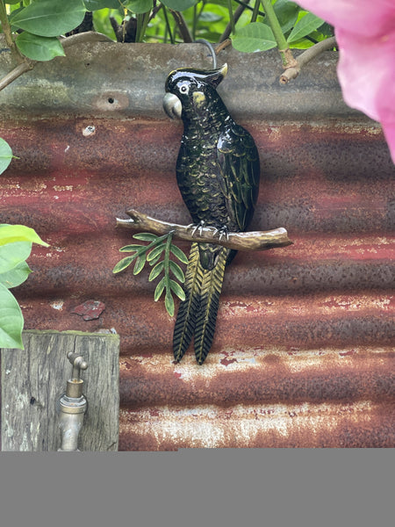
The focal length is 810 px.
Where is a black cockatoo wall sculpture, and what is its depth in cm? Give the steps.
Location: (208, 193)
Edge pixels: (203, 362), (211, 69)
Size in pixels = sqrt((211 - 203)^2 + (362 - 69)^2) = 293 px
True size: about 40.0 cm
Depth = focal length * true size / size in pixels = 810 * 40.0 / 293 = 110.6 cm
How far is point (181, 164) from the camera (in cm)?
110.6
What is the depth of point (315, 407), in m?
1.13
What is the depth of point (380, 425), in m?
1.13
